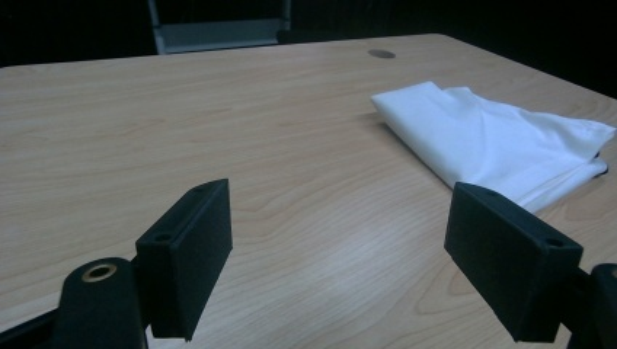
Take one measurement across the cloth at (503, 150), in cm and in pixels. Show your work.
Physical span: about 20.4 cm
Edge pixels: (384, 119), (596, 175)
Span in pixels = sqrt((596 - 384)^2 + (175 - 119)^2) = 219 px
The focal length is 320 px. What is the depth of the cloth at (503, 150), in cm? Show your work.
Distance from the camera = focal length * physical span / span in pixels = 320 * 20.4 / 219 = 29.8 cm
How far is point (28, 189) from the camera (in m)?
0.234
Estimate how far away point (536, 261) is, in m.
0.065
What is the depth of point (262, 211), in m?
0.238
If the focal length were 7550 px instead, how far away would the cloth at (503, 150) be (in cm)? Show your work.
Distance from the camera = focal length * physical span / span in pixels = 7550 * 20.4 / 219 = 703.3 cm
